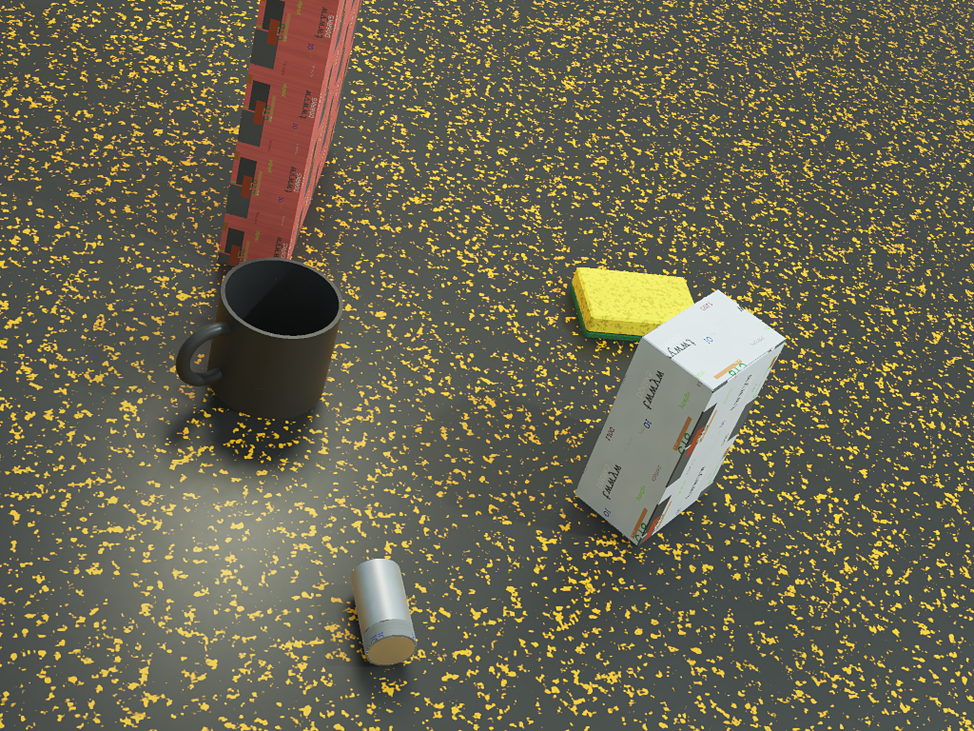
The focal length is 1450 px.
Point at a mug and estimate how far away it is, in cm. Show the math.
Position in the image: (261, 357)
Opposite edges: (231, 407), (307, 266)
Apparent size = √((307 - 231)² + (407 - 266)²) = 160 px
Actual size ≈ 11.8 cm
Depth = focal length × actual size / apparent size = 1450 × 11.8 / 160 = 106.9 cm
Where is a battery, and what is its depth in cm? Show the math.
Position in the image: (382, 612)
Opposite edges: (371, 559), (394, 663)
Apparent size = √((394 - 371)² + (663 - 559)²) = 107 px
Actual size ≈ 6.8 cm
Depth = focal length × actual size / apparent size = 1450 × 6.8 / 107 = 92.1 cm
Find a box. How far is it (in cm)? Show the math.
Position in the image: (677, 414)
Opposite edges: (615, 528), (733, 300)
Apparent size = √((733 - 615)² + (528 - 300)²) = 257 px
Actual size ≈ 18.5 cm
Depth = focal length × actual size / apparent size = 1450 × 18.5 / 257 = 104.4 cm
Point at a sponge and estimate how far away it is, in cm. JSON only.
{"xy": [626, 302], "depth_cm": 122.4}
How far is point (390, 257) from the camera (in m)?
1.228
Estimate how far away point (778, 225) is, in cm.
141.9
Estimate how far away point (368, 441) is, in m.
1.062
